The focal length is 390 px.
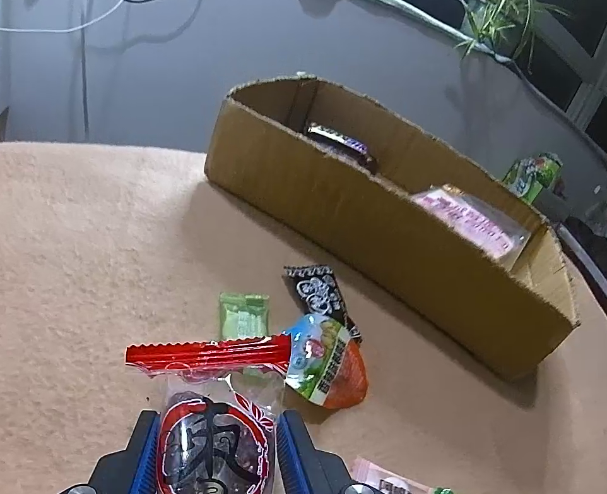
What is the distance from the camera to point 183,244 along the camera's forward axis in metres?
0.201

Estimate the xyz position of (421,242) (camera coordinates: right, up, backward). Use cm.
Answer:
(6.4, 0.4, -20.5)

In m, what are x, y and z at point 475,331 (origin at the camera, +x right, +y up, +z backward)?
(0.107, -0.046, -0.218)

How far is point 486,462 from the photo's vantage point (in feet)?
0.560

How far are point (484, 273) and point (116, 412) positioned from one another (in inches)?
7.44

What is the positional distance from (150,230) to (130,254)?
0.022 m

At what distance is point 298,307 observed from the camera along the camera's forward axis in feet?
0.652

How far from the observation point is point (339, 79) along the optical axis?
2.200 feet

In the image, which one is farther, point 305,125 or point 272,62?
point 272,62

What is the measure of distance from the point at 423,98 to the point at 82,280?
744 mm

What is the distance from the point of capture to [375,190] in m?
0.200

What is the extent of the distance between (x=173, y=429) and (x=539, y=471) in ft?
0.740

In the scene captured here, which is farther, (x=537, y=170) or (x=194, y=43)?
(x=537, y=170)

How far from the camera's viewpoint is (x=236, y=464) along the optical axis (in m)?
0.085

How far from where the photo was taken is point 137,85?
583mm

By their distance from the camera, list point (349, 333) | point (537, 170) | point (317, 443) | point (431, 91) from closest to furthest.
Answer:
point (317, 443)
point (349, 333)
point (431, 91)
point (537, 170)

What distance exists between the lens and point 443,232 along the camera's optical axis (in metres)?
0.195

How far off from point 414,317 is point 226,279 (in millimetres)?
118

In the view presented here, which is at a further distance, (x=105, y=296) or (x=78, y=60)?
(x=78, y=60)

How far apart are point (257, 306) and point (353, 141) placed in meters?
0.207

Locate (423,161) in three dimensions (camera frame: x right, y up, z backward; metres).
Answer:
(0.113, 0.082, -0.345)

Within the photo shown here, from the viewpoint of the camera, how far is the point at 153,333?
15.4cm

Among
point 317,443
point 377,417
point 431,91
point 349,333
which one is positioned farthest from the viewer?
point 431,91
